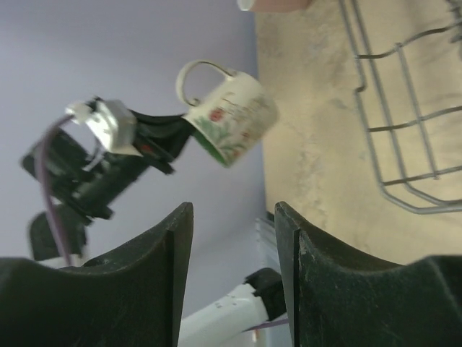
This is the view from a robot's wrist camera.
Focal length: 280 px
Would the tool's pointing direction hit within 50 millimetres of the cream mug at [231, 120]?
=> nope
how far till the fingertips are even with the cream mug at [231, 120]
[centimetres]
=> The cream mug at [231, 120]: 22.5 centimetres.
